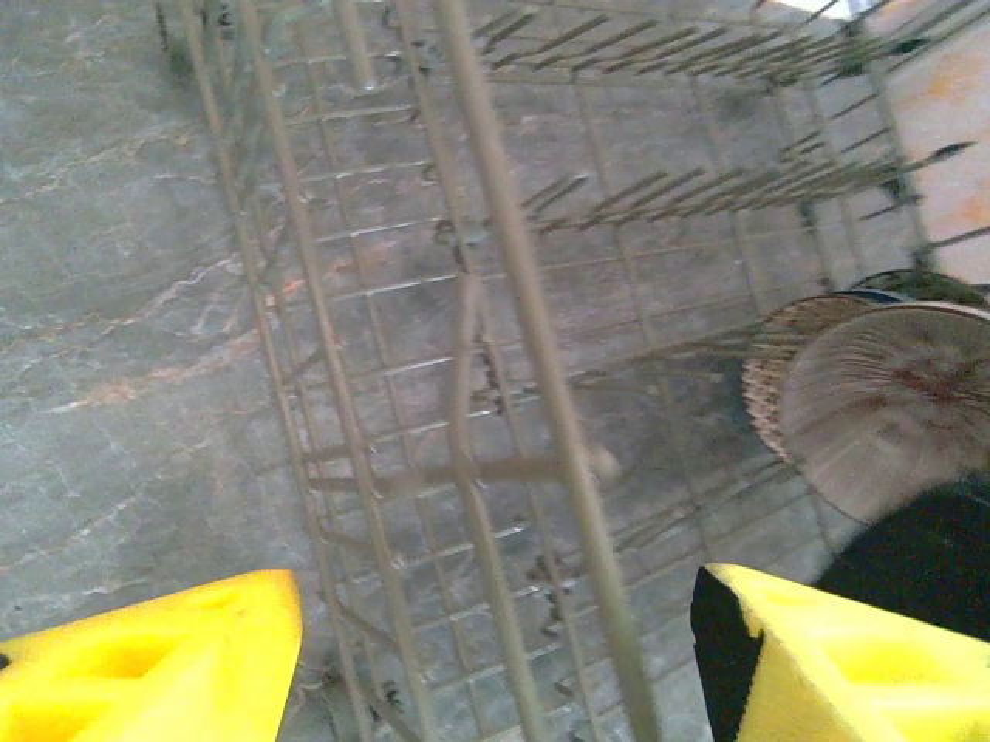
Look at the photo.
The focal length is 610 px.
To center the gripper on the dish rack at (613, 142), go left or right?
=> right
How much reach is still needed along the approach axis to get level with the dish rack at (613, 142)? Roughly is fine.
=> 0.40 m
